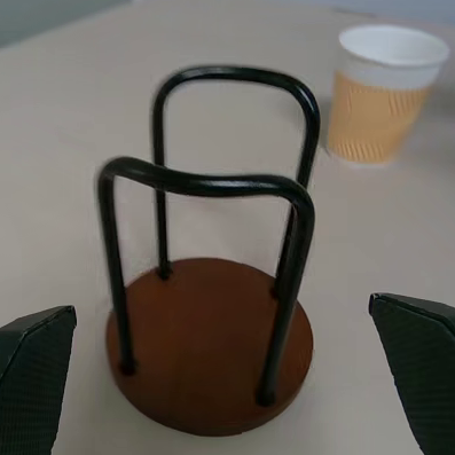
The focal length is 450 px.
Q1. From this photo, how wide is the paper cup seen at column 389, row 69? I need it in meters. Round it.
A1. Around 0.06 m across.

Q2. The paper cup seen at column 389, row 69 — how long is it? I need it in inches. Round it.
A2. Best guess, 4 in.

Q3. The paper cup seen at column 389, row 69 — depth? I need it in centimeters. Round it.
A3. That's 30 cm.

